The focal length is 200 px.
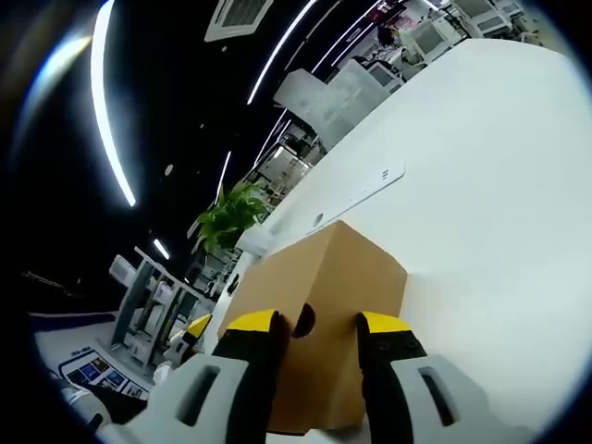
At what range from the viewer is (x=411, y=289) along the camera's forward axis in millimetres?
158

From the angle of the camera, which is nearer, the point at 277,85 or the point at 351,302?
the point at 351,302

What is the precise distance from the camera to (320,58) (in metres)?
3.962

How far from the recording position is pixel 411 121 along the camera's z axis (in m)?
0.344

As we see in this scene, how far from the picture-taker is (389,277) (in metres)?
0.147

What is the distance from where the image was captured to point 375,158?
40.4 centimetres

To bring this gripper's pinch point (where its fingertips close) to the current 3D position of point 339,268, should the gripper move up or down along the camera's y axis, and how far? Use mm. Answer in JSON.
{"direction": "up", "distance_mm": 27}

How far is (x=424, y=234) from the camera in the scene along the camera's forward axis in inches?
7.15

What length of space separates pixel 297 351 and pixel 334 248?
0.071 m

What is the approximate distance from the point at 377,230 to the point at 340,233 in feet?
0.464

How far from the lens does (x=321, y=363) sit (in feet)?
0.307

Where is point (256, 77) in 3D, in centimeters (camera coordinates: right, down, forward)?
(-117.0, -316.5, 312.5)

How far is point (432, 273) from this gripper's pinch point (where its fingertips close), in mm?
101

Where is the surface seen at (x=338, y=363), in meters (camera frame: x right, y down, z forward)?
(0.017, 0.086, 0.098)

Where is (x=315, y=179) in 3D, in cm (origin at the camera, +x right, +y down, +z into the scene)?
(1.9, -19.4, 81.4)

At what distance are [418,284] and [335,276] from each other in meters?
0.093

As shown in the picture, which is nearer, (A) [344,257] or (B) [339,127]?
(A) [344,257]

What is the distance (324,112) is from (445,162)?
0.902m

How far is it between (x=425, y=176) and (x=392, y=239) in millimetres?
100

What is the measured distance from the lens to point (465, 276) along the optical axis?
116mm

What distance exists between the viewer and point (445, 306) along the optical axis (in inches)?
4.63

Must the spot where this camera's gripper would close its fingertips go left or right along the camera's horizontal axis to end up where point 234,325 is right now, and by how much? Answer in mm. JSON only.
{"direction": "left", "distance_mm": 54}

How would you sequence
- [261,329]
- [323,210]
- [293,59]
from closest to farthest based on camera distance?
[261,329]
[323,210]
[293,59]

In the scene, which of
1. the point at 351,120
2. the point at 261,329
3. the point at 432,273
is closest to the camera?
the point at 261,329

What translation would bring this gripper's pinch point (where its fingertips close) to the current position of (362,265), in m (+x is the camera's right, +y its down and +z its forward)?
(0.025, -0.026, 0.007)

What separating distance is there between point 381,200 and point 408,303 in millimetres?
182
